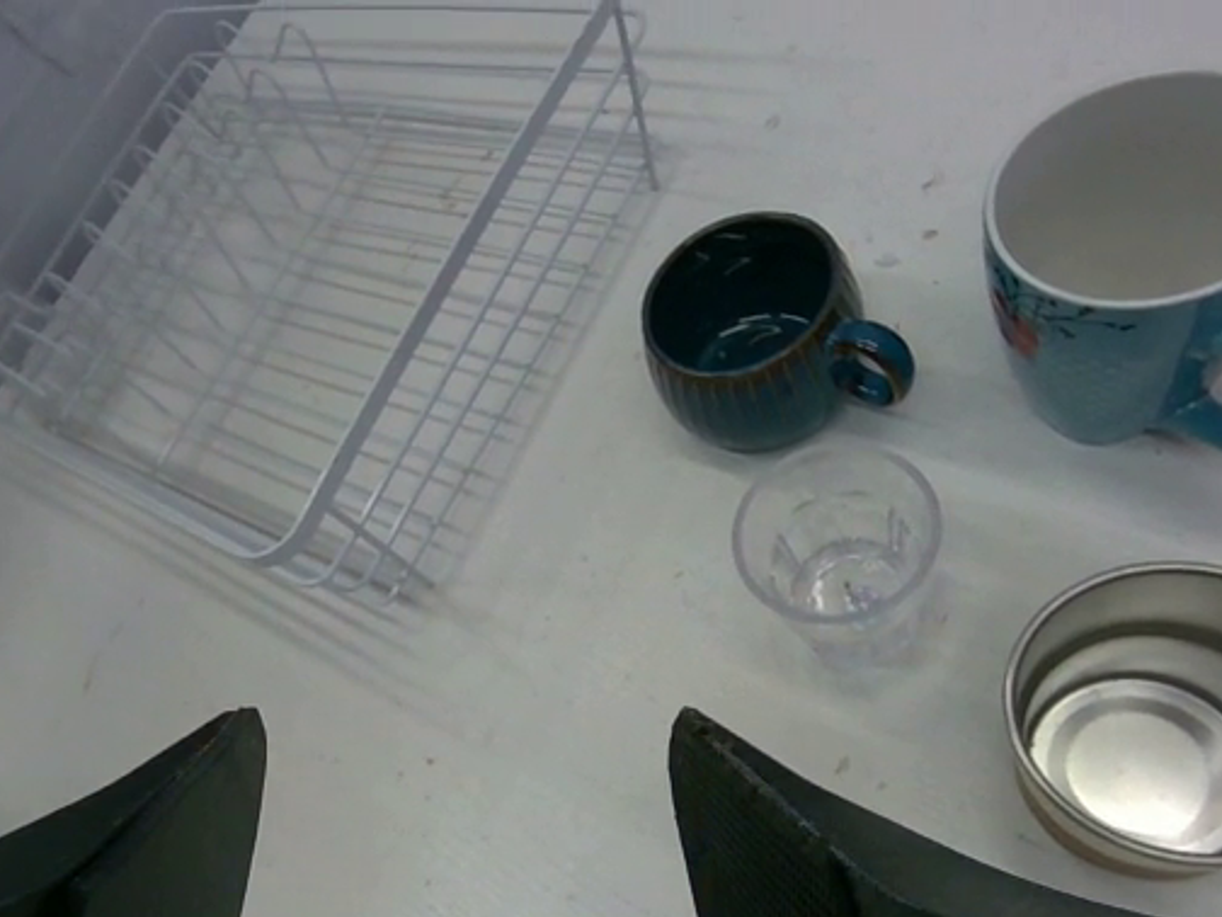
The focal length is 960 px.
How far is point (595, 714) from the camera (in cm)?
39.0
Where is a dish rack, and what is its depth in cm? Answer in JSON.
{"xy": [275, 302], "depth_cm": 57.6}
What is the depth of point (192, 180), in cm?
66.5
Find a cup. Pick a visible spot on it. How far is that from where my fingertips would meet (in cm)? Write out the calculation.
Where the fingertips would meet: pixel (461, 712), depth ≈ 14.9 cm
Cup: pixel (772, 268), depth ≈ 38.1 cm
Forward = object depth − fingertip depth = 38.1 − 14.9 = 23.2 cm
Right of the fingertips ≈ 12.3 cm
Down from the fingertips ≈ -15.0 cm
Distance = √(forward² + right² + down²) = √(23.2² + 12.3² + (-15.0)²) = 30.2 cm
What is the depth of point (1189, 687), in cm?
28.9
